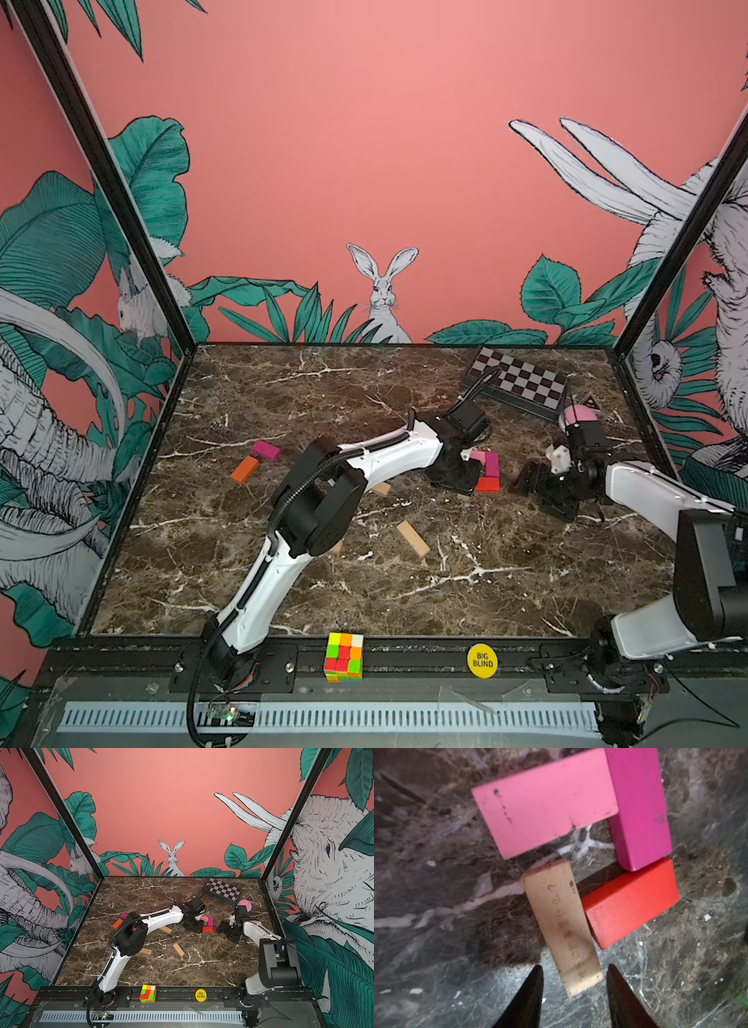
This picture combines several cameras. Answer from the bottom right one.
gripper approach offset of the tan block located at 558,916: 0.6cm
